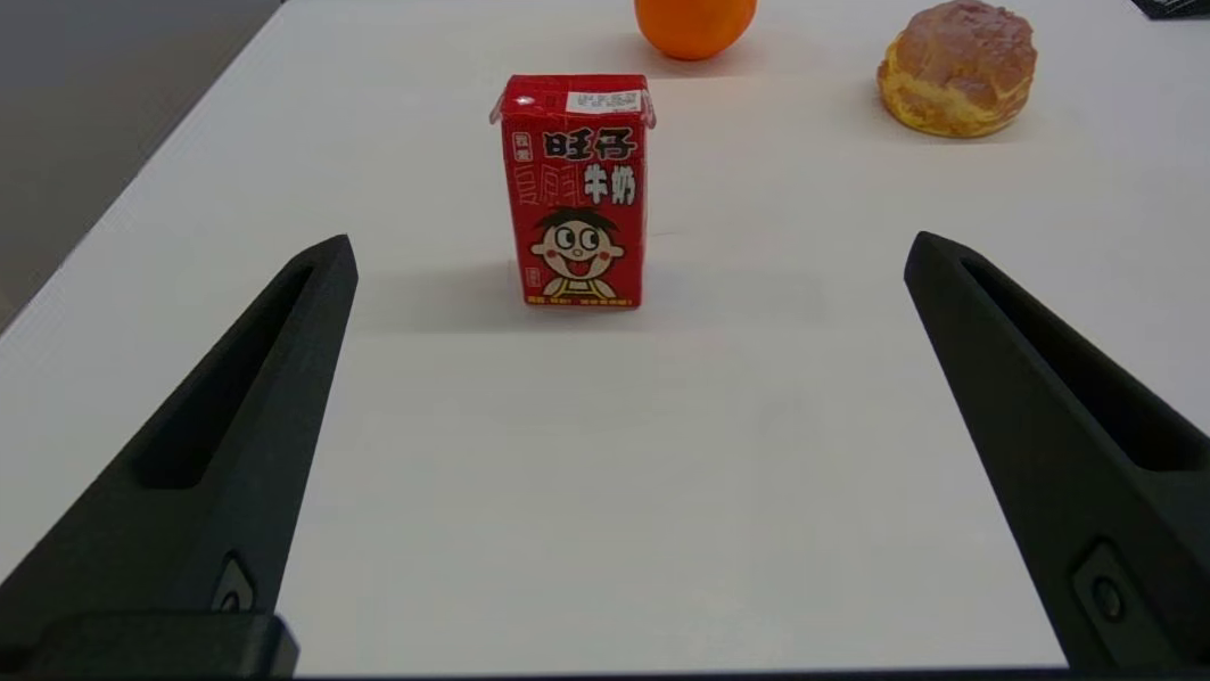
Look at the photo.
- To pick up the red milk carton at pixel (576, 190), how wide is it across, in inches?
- Looks like 1.9 inches.
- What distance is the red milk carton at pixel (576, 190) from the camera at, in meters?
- Looks like 0.261 meters.
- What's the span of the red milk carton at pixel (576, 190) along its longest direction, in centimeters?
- About 8.9 centimeters.
